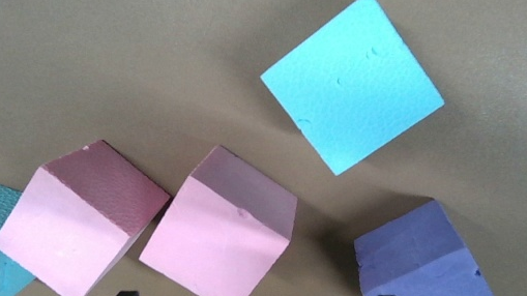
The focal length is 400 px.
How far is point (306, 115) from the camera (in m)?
0.184
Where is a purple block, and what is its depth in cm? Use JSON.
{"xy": [431, 273], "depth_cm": 20.9}
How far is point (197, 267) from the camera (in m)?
0.216
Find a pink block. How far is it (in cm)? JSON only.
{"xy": [218, 242], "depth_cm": 21.0}
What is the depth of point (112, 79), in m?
0.249
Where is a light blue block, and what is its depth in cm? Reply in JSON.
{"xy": [353, 82], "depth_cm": 17.8}
